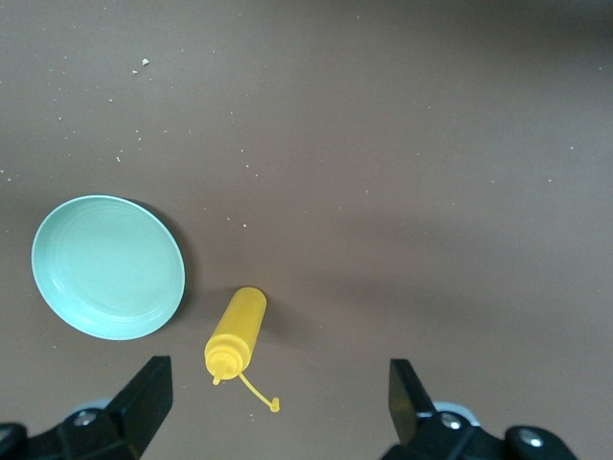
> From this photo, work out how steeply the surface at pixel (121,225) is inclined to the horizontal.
4 degrees
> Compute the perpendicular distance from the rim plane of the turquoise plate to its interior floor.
2 centimeters
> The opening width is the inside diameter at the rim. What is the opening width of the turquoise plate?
19 centimeters
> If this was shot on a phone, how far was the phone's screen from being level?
15 degrees
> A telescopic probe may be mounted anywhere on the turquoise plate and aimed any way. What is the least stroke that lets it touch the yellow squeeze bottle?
7 centimeters
